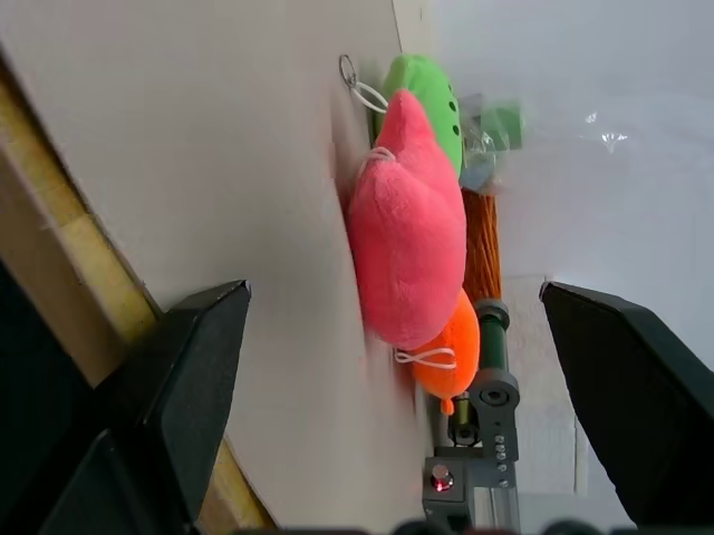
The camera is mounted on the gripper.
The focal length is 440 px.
Question: Would you mind estimating how wide the toy at (405, 214) is?
Answer: The toy at (405, 214) has a width of 1.8 in.

Question: How far into the scene is the toy at (405, 214), counting from the camera?
Answer: The toy at (405, 214) appears at a camera distance of 6.3 in.

Question: What distance separates the toy at (405, 214) from the lime-green plush at (415, 73)?
Answer: Straight-line distance, the toy at (405, 214) to the lime-green plush at (415, 73): 4.5 in.

Question: Could you tell me how long the toy at (405, 214) is in the real world?
Answer: Lengthwise, the toy at (405, 214) comes in at around 3.8 in.

